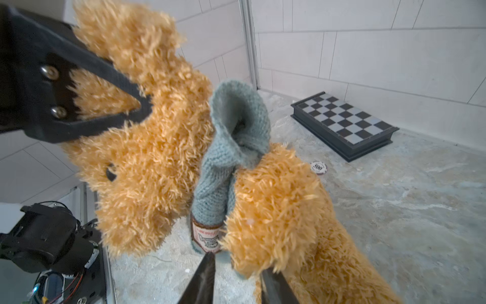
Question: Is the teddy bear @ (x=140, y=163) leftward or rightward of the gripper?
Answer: That's left.

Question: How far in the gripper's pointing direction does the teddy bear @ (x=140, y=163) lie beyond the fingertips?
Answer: 3.0 centimeters from the fingertips.

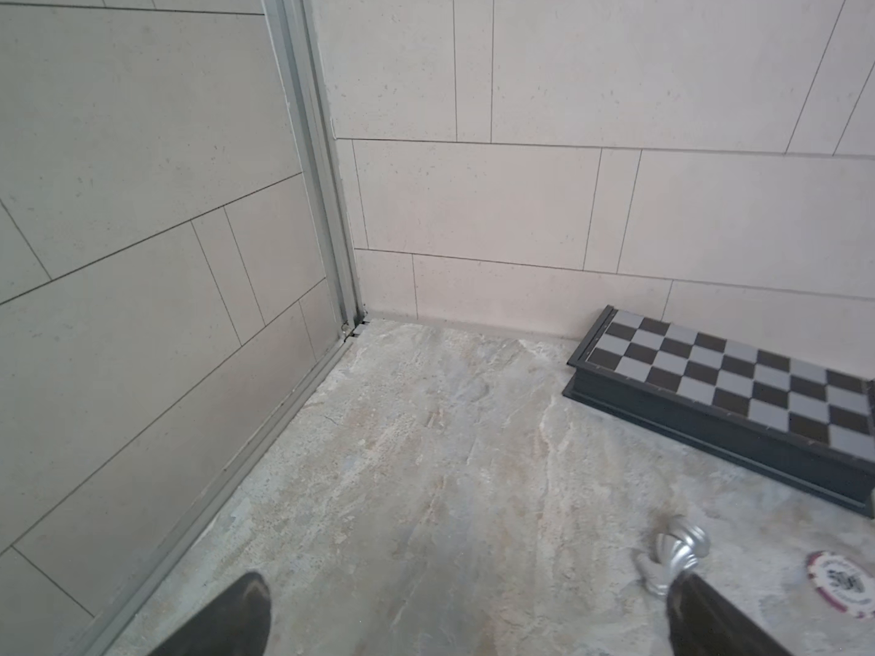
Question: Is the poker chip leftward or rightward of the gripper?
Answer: That's right.

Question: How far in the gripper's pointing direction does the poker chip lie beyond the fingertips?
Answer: 11.3 centimeters from the fingertips.

